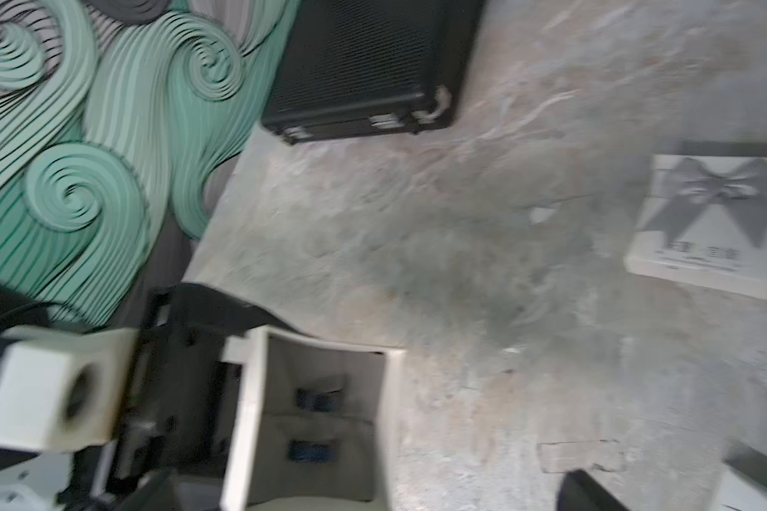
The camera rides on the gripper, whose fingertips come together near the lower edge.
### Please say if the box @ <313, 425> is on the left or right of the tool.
Left.

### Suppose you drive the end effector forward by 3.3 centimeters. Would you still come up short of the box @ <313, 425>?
Yes.

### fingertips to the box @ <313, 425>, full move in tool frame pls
2.4 centimeters to the left, 5.9 centimeters down, 7.4 centimeters forward.

